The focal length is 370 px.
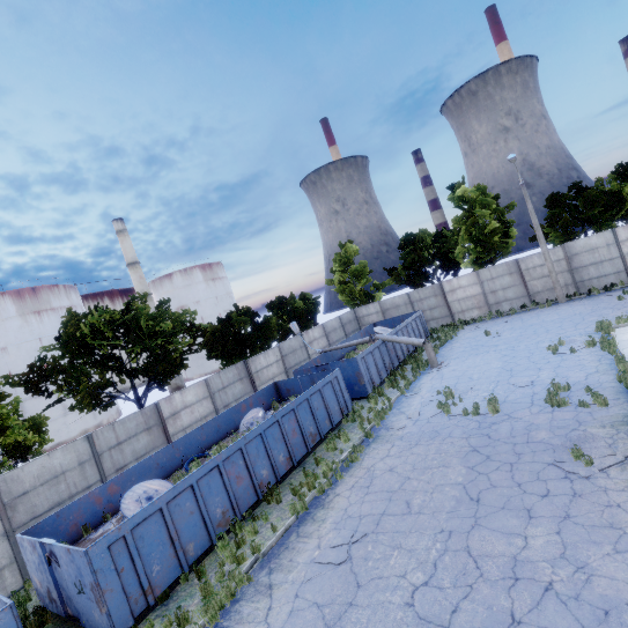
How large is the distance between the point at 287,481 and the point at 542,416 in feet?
28.8

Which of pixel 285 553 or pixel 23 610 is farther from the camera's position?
pixel 23 610

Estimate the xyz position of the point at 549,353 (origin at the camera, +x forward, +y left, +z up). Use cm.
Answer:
(1662, -1069, -178)

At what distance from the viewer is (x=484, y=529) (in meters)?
8.02

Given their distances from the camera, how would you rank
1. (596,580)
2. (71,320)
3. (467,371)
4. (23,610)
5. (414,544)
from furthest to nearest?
(71,320)
(467,371)
(23,610)
(414,544)
(596,580)

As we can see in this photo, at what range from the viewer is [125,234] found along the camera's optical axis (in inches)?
2040

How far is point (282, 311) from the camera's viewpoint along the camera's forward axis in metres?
32.7

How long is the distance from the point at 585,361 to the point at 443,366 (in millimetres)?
6865

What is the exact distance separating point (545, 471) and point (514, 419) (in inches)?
123

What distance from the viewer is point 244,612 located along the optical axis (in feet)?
26.9

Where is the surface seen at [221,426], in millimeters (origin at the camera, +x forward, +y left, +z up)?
(17035, 4180, -5063)

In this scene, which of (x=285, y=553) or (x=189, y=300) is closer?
(x=285, y=553)

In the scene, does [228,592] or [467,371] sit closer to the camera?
[228,592]

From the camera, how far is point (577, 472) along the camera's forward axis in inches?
338

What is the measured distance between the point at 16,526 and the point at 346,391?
42.8 ft

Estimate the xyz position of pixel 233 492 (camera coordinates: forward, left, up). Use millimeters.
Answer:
(11707, 2498, -5497)

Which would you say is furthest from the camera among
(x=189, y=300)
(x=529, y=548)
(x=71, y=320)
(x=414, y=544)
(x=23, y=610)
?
(x=189, y=300)

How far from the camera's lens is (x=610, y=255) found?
23.9 m

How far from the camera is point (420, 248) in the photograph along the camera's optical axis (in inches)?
1412

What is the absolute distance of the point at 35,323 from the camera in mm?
40373

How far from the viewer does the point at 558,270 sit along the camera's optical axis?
83.6ft

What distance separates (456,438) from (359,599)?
622 centimetres

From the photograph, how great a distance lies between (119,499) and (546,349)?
720 inches
